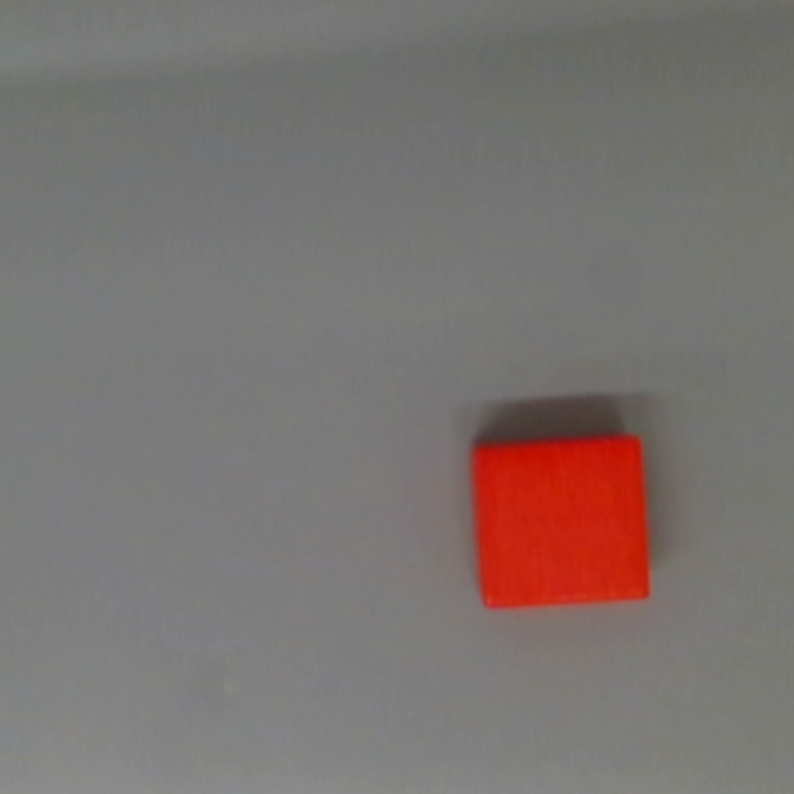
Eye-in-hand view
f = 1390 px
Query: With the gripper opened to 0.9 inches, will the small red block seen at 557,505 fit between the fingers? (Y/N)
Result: N
